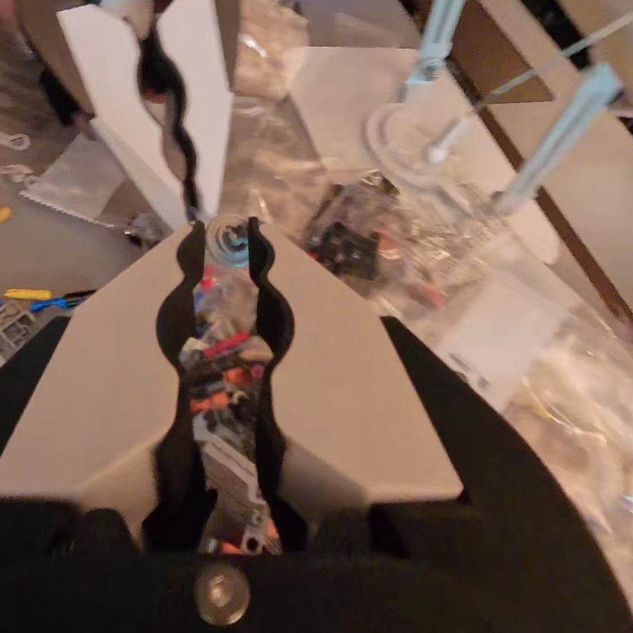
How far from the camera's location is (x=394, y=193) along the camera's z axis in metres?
0.31

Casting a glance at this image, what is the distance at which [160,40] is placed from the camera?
0.17 m

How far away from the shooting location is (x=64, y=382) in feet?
0.24

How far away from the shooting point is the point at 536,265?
1.039 ft

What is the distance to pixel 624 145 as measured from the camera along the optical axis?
491mm

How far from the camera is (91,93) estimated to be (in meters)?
0.16

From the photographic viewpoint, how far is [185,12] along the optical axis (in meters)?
0.17

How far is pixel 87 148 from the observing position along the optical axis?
25.3cm

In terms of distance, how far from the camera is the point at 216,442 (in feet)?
0.68

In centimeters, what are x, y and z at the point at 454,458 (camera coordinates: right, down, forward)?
(1.9, 2.0, 7.5)

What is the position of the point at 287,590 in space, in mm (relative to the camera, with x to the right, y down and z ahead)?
(-4, 29, 53)

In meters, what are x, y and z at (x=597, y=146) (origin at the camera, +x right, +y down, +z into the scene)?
(0.249, -0.161, 0.473)

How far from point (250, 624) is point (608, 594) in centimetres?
4.2
